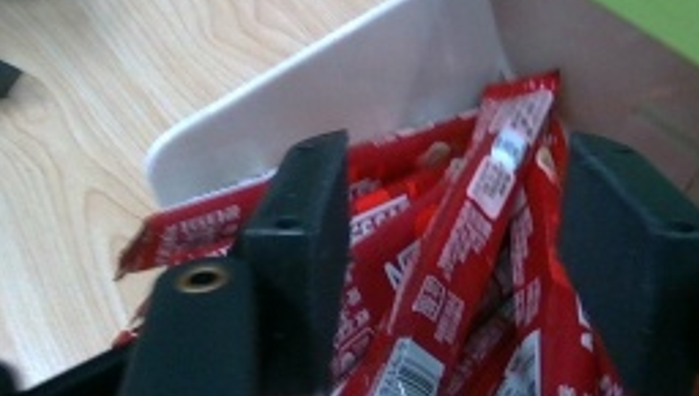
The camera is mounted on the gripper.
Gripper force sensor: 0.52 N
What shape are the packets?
Long, thin sticks
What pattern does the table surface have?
Light wood grain
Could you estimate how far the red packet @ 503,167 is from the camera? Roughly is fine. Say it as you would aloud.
Sixteen centimetres.
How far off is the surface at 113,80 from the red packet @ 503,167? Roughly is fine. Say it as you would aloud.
Twenty-two centimetres.
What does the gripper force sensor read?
The gripper force sensor reads 0.52 N.
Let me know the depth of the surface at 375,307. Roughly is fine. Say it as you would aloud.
Fourteen centimetres.
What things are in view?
Red packets, white container, black gripper, wooden surface
